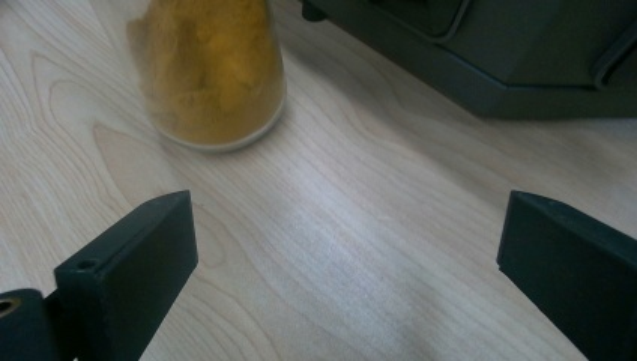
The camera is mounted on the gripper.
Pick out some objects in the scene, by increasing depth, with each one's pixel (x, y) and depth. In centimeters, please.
- jar of yellow powder: [211, 77], 11.2 cm
- dark green plastic case: [511, 59], 12.0 cm

